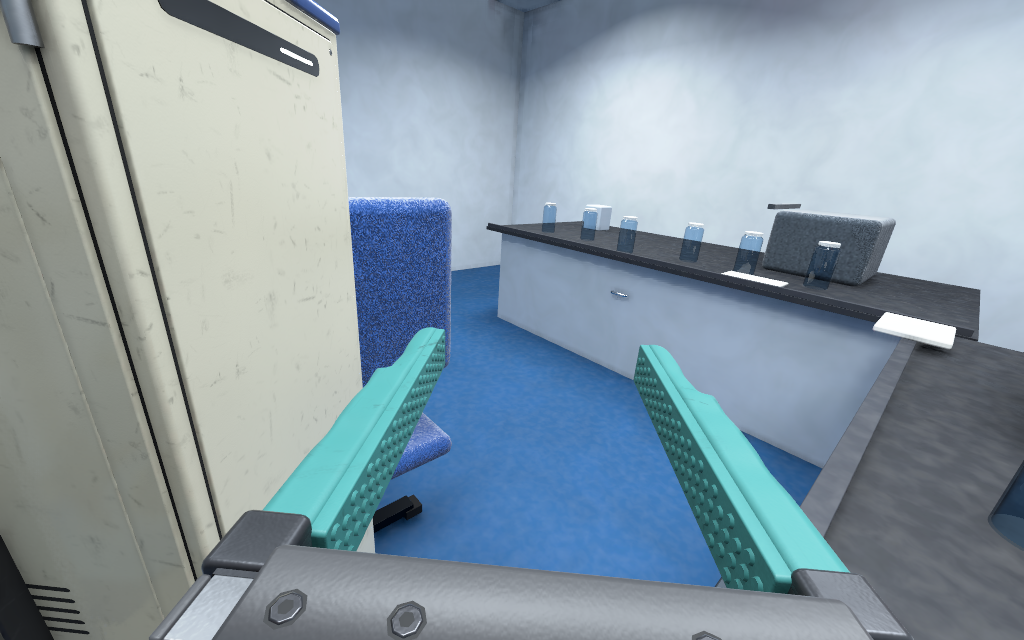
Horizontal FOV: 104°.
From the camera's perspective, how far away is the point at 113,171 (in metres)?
0.187

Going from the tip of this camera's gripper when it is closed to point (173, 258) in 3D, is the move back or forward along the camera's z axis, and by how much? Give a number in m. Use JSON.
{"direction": "forward", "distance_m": 0.052}

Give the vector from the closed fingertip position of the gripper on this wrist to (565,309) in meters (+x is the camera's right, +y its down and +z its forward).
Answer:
(0.412, -0.098, 3.024)

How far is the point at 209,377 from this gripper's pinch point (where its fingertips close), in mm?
218

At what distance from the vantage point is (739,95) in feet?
11.257

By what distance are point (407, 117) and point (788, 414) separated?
4.404 meters

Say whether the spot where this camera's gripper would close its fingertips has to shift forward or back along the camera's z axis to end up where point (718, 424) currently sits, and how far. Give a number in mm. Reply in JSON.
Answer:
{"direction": "back", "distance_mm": 57}

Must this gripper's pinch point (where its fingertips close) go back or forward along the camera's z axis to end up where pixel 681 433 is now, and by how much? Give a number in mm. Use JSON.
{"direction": "back", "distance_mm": 53}

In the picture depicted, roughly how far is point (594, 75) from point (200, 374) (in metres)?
5.095

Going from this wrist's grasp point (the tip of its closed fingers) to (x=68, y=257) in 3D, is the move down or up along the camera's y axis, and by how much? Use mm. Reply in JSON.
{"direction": "up", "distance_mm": 44}

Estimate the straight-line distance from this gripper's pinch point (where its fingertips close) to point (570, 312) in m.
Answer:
3.024

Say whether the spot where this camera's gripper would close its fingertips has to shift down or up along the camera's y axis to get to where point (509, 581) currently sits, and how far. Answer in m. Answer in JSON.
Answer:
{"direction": "down", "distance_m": 0.021}

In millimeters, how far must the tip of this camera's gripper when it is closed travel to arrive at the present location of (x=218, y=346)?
217

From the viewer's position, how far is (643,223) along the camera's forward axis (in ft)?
14.150

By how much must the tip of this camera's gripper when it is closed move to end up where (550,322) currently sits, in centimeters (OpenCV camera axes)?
(30.8, 0.6, 317.7)

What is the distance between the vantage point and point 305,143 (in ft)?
1.092

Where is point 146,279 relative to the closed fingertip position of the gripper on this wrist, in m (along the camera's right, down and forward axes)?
(-0.200, -0.035, 0.040)

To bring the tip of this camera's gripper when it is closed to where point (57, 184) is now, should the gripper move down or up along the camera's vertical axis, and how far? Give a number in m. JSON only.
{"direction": "up", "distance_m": 0.075}

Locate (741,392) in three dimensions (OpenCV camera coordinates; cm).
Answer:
(131.0, 41.4, 229.9)

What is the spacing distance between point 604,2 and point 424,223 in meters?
4.582
